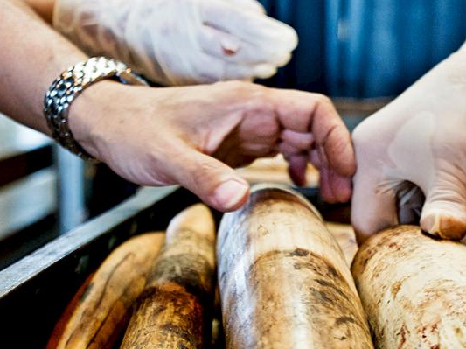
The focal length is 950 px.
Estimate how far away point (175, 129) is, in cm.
51.1
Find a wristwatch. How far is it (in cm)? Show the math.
Location: (74, 87)
Opposite edges: (51, 136), (110, 59)
Size in the image = sqrt((110 - 51)^2 + (136 - 59)^2) = 97 px
Real size: about 5.3 cm
Distance = focal length * real size / size in the image = 950 * 5.3 / 97 = 51.9 cm
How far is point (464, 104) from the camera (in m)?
0.574
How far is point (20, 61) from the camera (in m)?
0.525
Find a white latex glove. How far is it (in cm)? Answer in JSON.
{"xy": [452, 129], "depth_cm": 56.1}
